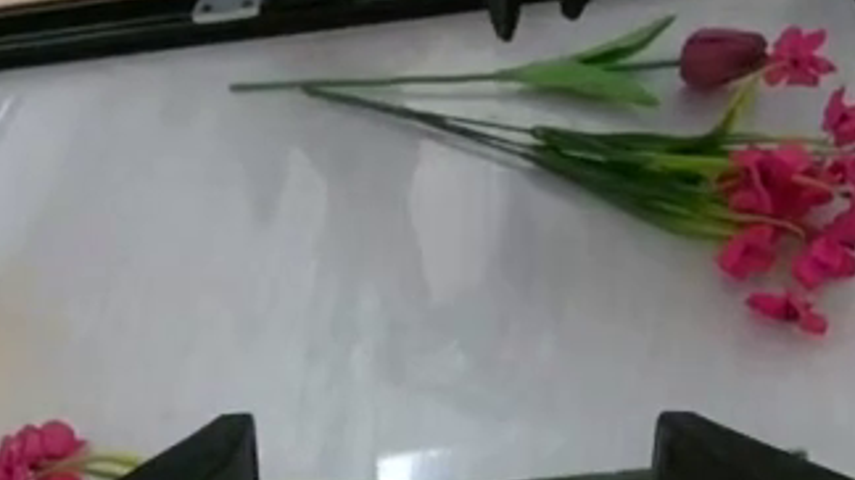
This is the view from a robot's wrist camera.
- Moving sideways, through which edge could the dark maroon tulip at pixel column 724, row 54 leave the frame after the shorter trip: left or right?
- Right
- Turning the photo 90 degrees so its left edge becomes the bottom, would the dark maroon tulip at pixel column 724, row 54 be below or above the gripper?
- Above
